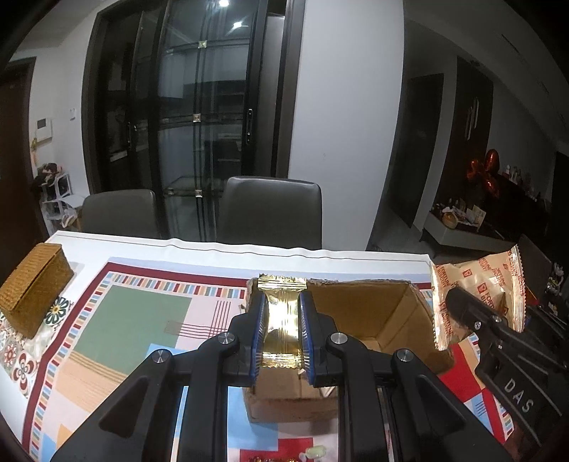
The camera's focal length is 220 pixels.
What's the range from the camera to the patterned tablecloth at (135, 320), in centimetres? Digits only.
33.2
What's the depth to the spot at (380, 193), in centimetres? Digits only.
122.3
What's the distance from my viewpoint to the spot at (131, 238), in centimetres? Digits only.
56.2
how about the spot at (230, 100), is it farther than 69 cm from the camera
Reply YES or NO.
YES
